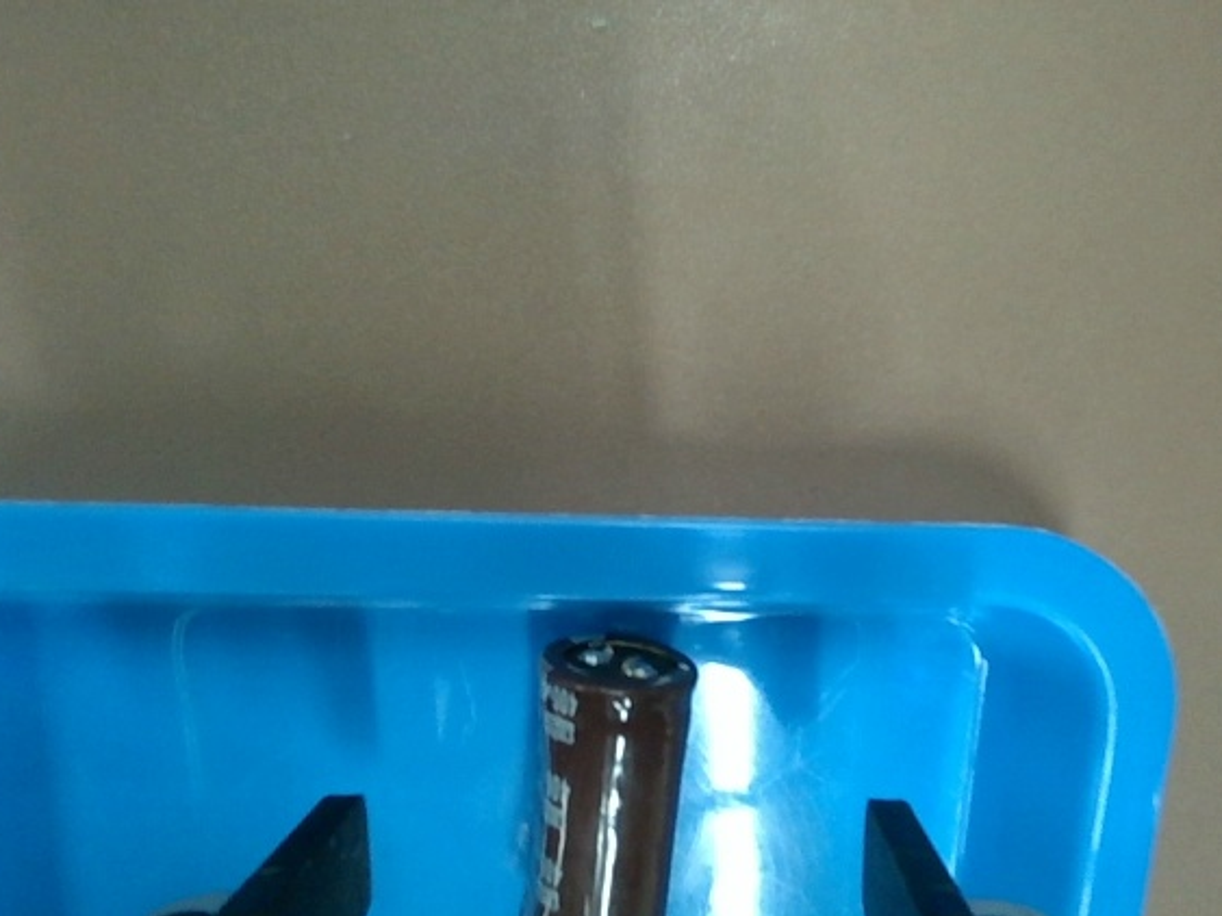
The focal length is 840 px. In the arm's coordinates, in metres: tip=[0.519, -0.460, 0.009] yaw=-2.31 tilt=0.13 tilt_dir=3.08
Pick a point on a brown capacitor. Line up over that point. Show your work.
Brown capacitor: pixel (613, 871)
Where the gripper would land: (616, 848)
Error right in the picture ~ -0.001 m
Error up in the picture ~ 0.002 m
Picture right, in the arm's axes = (cos(yaw), sin(yaw)) = (cos(-2.31), sin(-2.31)) = (-0.674, -0.739)
Picture up, in the arm's axes = (-sin(yaw), cos(yaw)) = (0.739, -0.674)
Move = error right * picture right + error up * picture up = -0.001 * (-0.674, -0.739) + 0.002 * (0.739, -0.674) = (0.002, -0.001) m
New position = tip + move = (0.519, -0.460) + (0.002, -0.001) = (0.521, -0.461) m
Length of the move = sqrt(0.002**2 + (-0.001)**2) = 0.002 m
Lined up before moving (within 0.02 m)? 0.002 < 0.02, so yes
